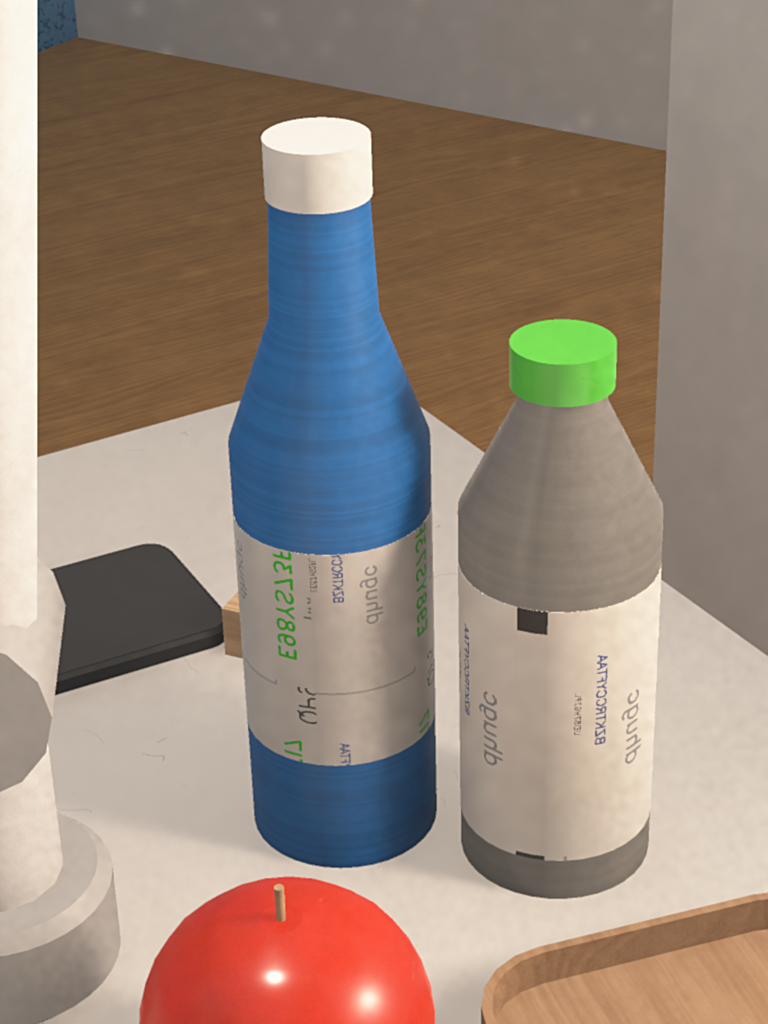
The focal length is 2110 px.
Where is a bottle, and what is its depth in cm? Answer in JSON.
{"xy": [558, 628], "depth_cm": 60.2}
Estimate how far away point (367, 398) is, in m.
0.598
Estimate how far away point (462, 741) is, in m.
0.650
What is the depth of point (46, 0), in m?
4.225
